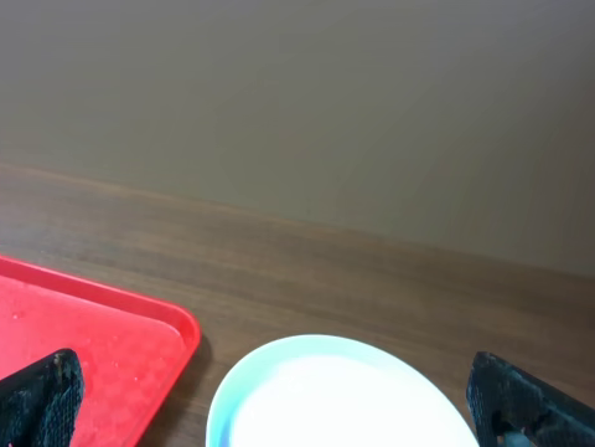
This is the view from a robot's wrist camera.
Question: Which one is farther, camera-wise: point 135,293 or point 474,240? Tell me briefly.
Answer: Point 474,240 sits farther back.

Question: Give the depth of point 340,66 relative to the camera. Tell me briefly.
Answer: Point 340,66 sits about 54.5 cm away.

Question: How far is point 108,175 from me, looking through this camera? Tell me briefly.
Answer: I'd say 66.2 cm.

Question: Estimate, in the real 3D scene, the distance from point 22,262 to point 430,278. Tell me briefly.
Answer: Close to 47.8 cm.

